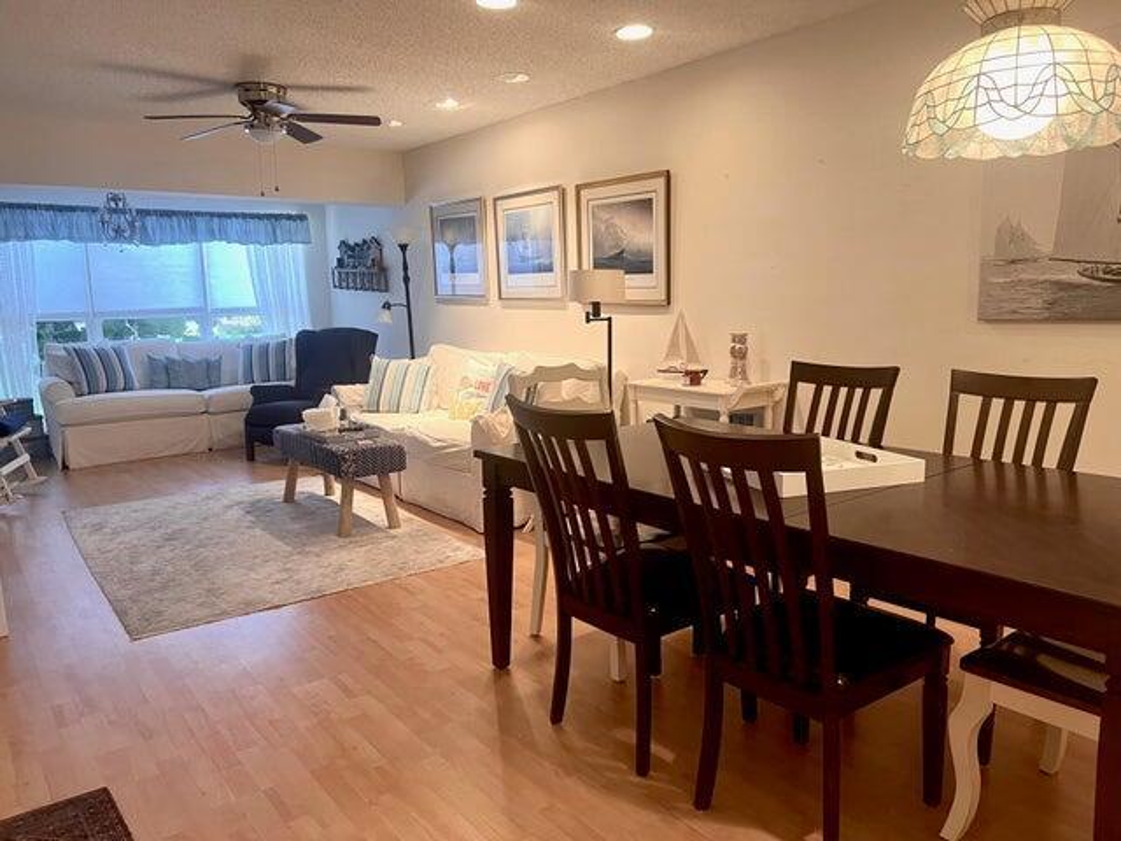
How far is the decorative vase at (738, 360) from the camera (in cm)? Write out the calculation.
Endpoints: (739, 332), (738, 381)
Actual span ~ 24.7 cm
Apparent span = sqrt((739 - 738)**2 + (381 - 332)**2) = 49 px
Focal length ~ 840 px
Depth = focal length * actual span / apparent span = 840 * 24.7 / 49 = 423.4 cm
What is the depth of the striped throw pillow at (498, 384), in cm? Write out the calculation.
Endpoints: (505, 362), (493, 411)
Actual span ~ 29.8 cm
Apparent span = sqrt((505 - 493)**2 + (411 - 362)**2) = 50 px
Depth = focal length * actual span / apparent span = 840 * 29.8 / 50 = 500.6 cm
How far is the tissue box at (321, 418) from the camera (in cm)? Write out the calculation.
Endpoints: (302, 419), (339, 419)
Actual span ~ 21.3 cm
Apparent span = 339 - 302 = 37 px
Depth = focal length * actual span / apparent span = 840 * 21.3 / 37 = 483.6 cm
